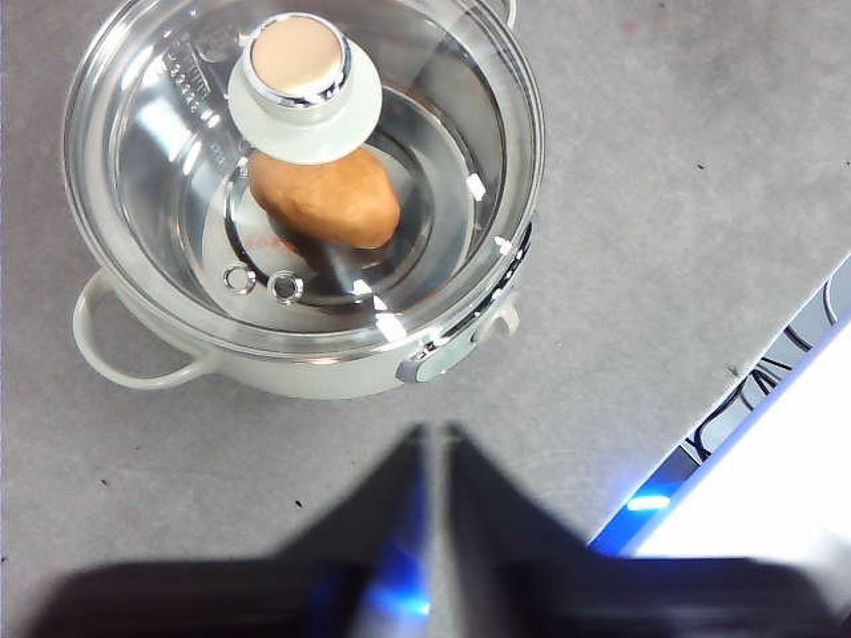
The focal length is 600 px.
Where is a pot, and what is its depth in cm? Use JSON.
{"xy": [439, 351], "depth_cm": 32.2}
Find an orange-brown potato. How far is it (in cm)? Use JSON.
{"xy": [326, 198], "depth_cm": 34.3}
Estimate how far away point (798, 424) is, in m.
0.434
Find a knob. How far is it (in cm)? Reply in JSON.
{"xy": [302, 72], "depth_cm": 25.4}
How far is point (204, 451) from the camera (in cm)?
40.6
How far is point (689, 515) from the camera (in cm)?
41.4
